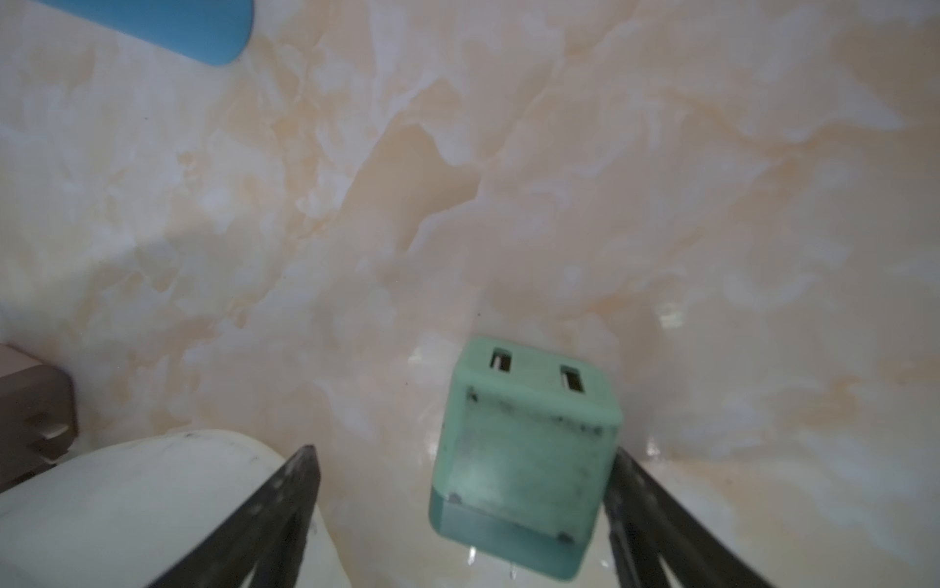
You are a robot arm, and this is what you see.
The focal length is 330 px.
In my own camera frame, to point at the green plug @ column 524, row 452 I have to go up.
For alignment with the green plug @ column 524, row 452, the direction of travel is right.
